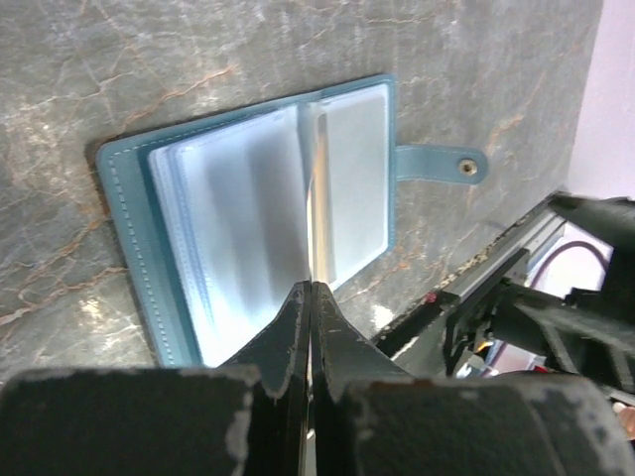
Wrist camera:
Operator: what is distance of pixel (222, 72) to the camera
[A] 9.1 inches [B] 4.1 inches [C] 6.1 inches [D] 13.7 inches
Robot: [C]
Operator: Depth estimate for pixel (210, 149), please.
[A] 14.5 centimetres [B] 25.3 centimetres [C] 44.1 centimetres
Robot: [A]
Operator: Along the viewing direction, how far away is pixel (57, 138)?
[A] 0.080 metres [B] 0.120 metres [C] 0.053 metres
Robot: [B]
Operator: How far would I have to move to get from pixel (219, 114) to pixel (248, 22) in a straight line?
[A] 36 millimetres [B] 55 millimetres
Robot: [A]
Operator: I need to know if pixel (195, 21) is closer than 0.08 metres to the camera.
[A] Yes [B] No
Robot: [B]
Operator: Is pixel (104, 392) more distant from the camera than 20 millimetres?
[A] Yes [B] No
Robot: [A]
